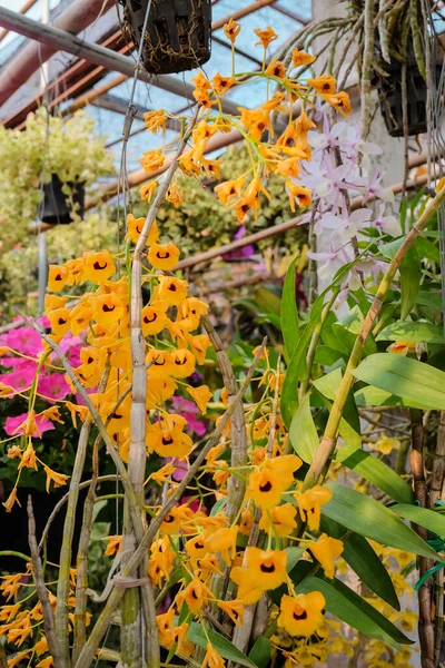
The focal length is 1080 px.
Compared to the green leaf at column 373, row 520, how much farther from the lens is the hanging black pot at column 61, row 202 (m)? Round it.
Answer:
Roughly 2.0 m
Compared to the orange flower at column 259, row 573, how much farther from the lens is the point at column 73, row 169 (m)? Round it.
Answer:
Roughly 2.2 m
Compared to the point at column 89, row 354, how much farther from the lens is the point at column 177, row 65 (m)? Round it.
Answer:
Roughly 0.4 m
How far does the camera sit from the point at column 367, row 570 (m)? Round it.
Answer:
Roughly 1.2 m
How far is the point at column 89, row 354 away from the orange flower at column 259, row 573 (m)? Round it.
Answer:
Roughly 0.3 m
